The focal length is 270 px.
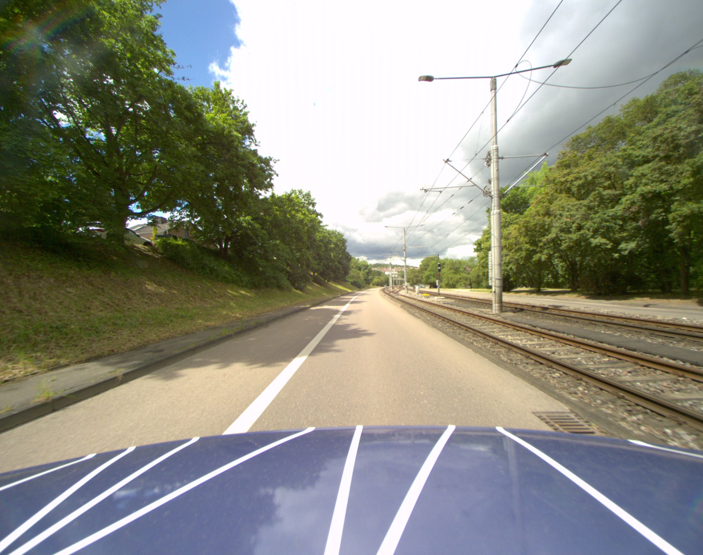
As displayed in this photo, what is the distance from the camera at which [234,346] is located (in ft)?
26.8

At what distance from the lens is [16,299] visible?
7.48 metres

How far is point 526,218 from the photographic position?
23.7 metres

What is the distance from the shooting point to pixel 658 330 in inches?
307

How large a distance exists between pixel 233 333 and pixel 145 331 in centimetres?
252

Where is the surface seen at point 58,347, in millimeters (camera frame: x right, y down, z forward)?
(-6598, 1595, 6317)

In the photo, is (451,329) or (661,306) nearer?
(451,329)

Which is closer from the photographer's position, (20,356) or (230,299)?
(20,356)

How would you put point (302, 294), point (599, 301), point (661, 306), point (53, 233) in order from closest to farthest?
point (53, 233) < point (661, 306) < point (599, 301) < point (302, 294)

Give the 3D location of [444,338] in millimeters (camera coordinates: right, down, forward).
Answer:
(2843, 1856, 8101)

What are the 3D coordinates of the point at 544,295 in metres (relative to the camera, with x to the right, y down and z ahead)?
(17.90, 1.71, 24.61)

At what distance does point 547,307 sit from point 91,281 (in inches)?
824

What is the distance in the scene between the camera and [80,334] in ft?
23.3

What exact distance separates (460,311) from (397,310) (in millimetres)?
3979

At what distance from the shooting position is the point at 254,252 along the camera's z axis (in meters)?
23.5

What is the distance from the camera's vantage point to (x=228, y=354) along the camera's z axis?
724cm

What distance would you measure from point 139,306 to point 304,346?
6.97 m

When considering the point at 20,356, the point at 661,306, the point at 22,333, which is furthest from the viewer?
the point at 661,306

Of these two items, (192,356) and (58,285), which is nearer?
(192,356)

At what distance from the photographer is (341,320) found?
13425 millimetres

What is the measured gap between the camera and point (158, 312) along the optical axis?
412 inches

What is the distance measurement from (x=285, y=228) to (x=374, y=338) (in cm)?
2146

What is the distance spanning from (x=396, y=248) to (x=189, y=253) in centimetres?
3035
